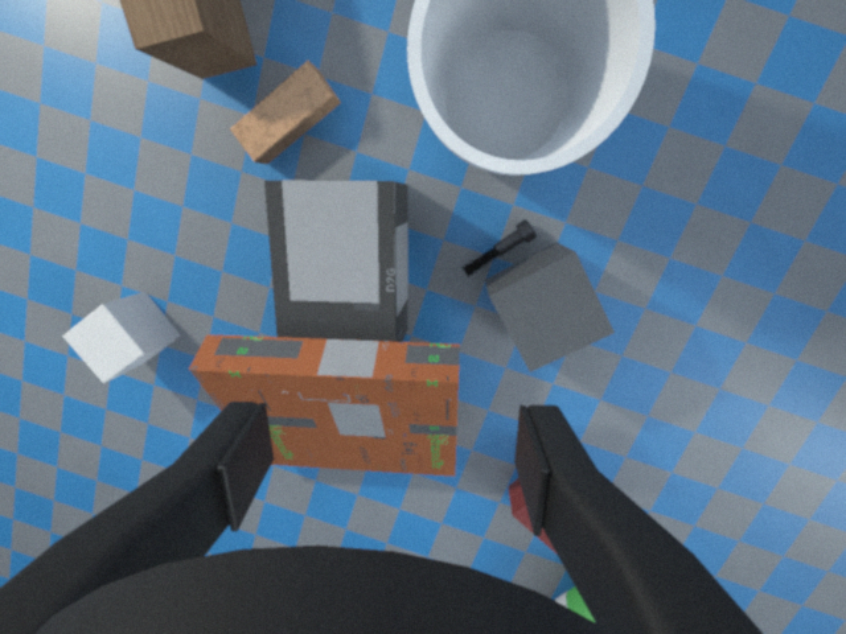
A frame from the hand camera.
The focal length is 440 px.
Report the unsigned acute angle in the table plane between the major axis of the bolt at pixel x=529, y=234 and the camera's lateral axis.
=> 35 degrees
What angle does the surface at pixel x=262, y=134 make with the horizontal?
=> 0 degrees
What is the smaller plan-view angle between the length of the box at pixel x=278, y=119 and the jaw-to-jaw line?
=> 35 degrees
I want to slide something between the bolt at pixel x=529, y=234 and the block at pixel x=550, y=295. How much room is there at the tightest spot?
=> 0.7 cm
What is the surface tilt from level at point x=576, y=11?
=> 86 degrees
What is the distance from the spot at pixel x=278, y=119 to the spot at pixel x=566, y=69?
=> 15.1 cm
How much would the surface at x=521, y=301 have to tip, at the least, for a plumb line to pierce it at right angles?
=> 0 degrees
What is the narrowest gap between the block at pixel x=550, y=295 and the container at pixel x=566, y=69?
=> 4.2 cm
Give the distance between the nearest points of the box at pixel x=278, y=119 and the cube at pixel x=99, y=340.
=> 11.8 cm
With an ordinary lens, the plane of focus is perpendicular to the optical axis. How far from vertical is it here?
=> 74 degrees
